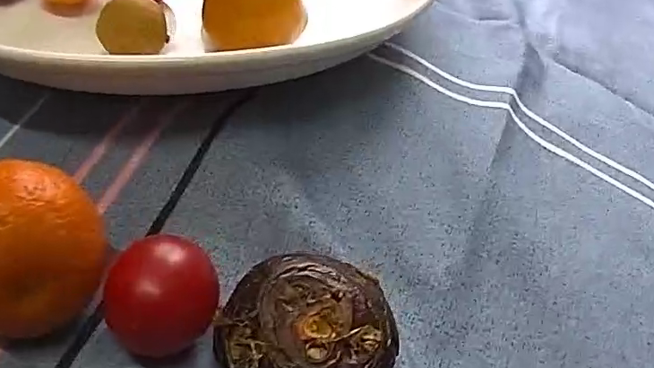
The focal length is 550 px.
between the dark brown wrinkled fruit near column 304, row 341 and the red tomato near column 159, row 293, the smaller one irl is the red tomato.
To reach the orange near column 20, row 240, the red tomato near column 159, row 293 would have to move horizontally in the image, toward the left.
Moving the dark brown wrinkled fruit near column 304, row 341 over to the red tomato near column 159, row 293 requires a horizontal shift in the frame to the left.
Vertical direction in the photo, the dark brown wrinkled fruit near column 304, row 341 to the orange near column 20, row 240: up.
